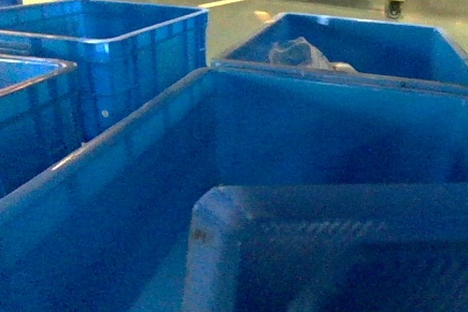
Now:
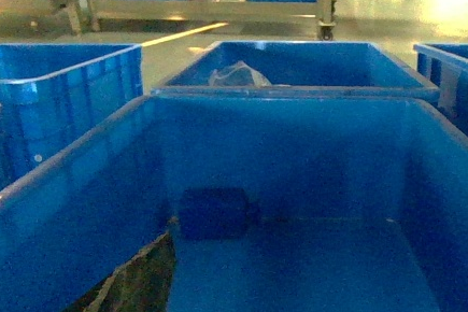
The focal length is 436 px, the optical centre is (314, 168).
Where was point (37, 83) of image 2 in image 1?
[109, 44]
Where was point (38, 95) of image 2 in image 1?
[109, 55]
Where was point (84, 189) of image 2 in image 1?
[141, 158]
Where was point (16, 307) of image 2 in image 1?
[74, 261]
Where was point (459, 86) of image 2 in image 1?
out of view
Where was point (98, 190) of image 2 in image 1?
[153, 159]
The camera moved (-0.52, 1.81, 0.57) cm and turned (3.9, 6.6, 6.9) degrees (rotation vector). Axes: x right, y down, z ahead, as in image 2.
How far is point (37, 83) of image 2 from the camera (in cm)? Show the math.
In image 1: (109, 44)
Lens distortion: small
Corrected for the turn = (109, 44) rotated by (-3.9, -6.6, -6.9) degrees = (35, 98)
Shift in y = 98 - 83 = 15 px
Pixels from centre = 98 - 168 = -70 px
Depth = (focal length * move down - pixels from centre * move ahead) / shift = (436 * 1.81 - (-70) * 0.57) / 15 = (789.16 - (-39.9)) / 15 = 829.06 / 15 = 55.3 cm
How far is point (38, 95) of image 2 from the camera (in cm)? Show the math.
In image 1: (109, 55)
Lens distortion: small
Corrected for the turn = (109, 55) rotated by (-3.9, -6.6, -6.9) degrees = (36, 110)
Shift in y = 110 - 95 = 15 px
Pixels from centre = 110 - 168 = -58 px
Depth = (focal length * move down - pixels from centre * move ahead) / shift = (436 * 1.81 - (-58) * 0.57) / 15 = (789.16 - (-33.06)) / 15 = 822.22 / 15 = 54.8 cm
